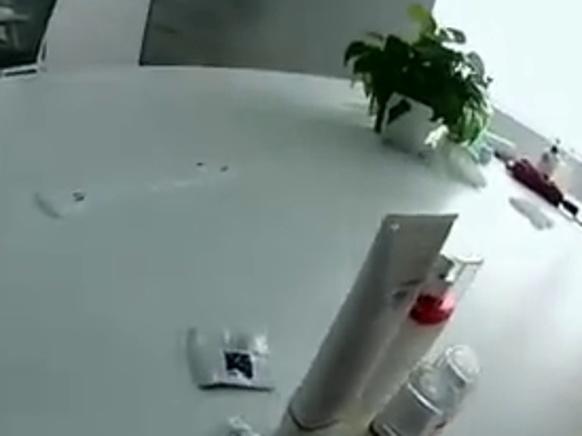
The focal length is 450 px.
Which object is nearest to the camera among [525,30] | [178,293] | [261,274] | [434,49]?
[178,293]

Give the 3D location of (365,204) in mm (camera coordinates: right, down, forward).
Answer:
(115, -23, 690)

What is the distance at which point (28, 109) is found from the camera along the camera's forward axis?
67.0 centimetres

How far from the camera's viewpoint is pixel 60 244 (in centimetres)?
38.7

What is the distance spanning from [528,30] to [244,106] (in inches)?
77.84

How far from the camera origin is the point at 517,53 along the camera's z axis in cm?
213.6

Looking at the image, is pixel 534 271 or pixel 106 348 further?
pixel 534 271

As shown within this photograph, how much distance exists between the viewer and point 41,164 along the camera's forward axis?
511 mm

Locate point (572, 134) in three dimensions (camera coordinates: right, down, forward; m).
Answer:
(1.525, -0.521, 2.049)

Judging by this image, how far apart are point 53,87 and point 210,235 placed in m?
0.586

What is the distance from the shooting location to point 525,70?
6.995 ft

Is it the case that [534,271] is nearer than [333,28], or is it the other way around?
[534,271]

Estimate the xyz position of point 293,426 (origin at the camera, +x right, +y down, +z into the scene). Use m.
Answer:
(0.004, 0.146, 0.293)

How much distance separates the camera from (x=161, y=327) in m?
0.340

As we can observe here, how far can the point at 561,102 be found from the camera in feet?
6.719

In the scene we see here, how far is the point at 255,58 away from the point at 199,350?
301.8cm

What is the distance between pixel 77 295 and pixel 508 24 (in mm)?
2563

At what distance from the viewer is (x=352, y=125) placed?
111.3cm

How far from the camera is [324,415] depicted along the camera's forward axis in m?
0.254

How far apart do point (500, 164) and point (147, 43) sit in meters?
3.123

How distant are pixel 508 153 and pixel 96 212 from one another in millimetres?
1567

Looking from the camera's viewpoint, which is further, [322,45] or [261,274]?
[322,45]

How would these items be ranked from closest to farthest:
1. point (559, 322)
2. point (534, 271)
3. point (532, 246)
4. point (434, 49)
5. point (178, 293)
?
point (178, 293)
point (559, 322)
point (534, 271)
point (532, 246)
point (434, 49)
